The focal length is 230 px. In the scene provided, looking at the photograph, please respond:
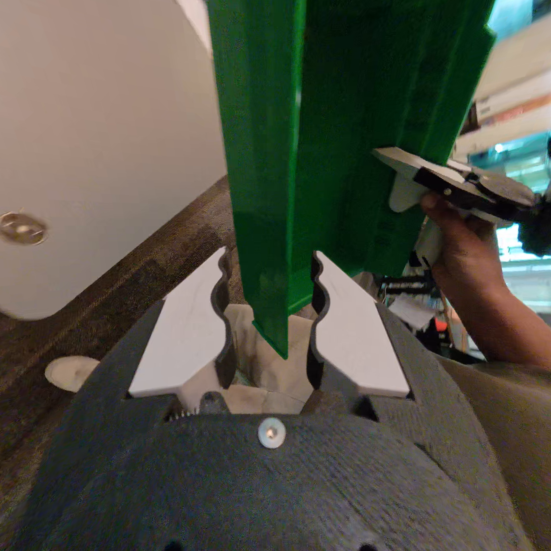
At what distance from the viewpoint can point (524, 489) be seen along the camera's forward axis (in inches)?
6.54

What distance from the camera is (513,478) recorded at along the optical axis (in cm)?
17.2

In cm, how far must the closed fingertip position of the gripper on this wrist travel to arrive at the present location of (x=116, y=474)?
12.4

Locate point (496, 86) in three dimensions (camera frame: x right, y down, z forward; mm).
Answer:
(4301, -3686, 4503)

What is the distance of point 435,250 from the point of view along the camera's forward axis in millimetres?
286

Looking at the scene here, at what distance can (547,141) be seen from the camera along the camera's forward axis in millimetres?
4495

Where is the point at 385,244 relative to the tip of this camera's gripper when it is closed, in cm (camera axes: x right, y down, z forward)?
(15.5, -3.0, 17.2)

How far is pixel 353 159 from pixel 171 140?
259 mm

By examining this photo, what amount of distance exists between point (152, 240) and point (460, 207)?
40.66 inches

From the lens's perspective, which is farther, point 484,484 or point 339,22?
point 339,22

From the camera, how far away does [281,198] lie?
147mm

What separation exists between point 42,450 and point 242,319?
31.45 inches

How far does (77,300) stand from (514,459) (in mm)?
1059

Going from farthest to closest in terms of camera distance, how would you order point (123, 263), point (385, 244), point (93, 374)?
point (123, 263) > point (385, 244) > point (93, 374)

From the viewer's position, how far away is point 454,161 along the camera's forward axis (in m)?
0.264

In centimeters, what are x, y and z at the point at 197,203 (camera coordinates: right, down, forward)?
(-38.6, -35.3, 113.7)

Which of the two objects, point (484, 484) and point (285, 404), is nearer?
point (484, 484)

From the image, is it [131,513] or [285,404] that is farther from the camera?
[285,404]

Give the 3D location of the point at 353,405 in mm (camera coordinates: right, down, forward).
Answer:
(22, 37, 65)

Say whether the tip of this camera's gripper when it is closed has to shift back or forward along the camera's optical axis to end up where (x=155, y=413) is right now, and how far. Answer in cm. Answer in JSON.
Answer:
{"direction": "back", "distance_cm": 9.6}

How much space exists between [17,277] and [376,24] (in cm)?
42.3

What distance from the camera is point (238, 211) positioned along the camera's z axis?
7.86 inches

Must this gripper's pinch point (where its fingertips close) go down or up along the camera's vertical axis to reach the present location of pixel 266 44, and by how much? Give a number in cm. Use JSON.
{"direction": "up", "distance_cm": 10.2}

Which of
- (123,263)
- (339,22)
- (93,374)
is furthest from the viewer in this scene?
(123,263)

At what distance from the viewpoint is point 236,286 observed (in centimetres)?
127.8

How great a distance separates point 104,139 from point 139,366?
1.069 feet

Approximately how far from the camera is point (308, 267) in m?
0.336
